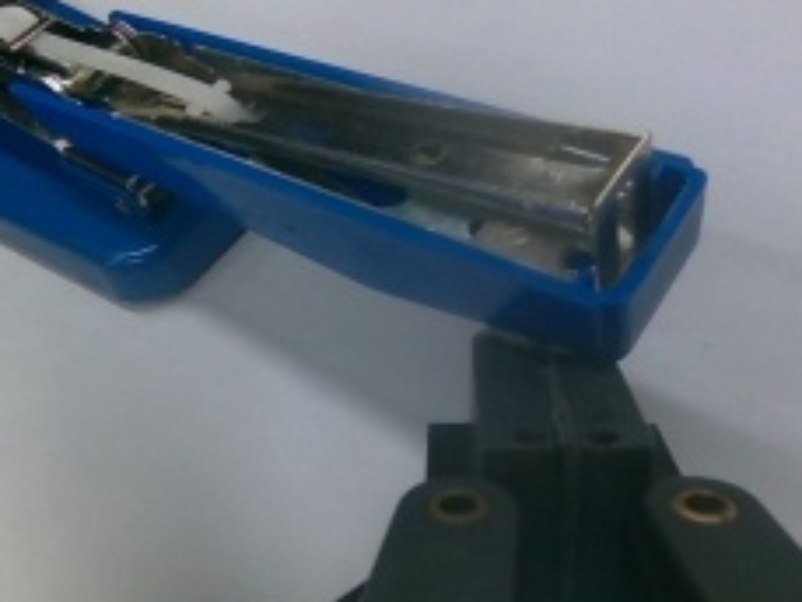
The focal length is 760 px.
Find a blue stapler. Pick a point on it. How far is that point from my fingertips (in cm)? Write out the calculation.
Where the fingertips would meet: pixel (524, 379), depth ≈ 11.2 cm
Blue stapler: pixel (124, 138), depth ≈ 12.1 cm
Ahead = object depth − fingertip depth = 12.1 − 11.2 = 0.9 cm
Right of the fingertips ≈ -6.3 cm
Down from the fingertips ≈ -3.8 cm
Distance = √(ahead² + right² + down²) = √(0.9² + (-6.3)² + (-3.8)²) = 7.4 cm
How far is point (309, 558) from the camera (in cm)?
11.2
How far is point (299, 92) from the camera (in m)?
0.117
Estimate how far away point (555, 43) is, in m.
0.173
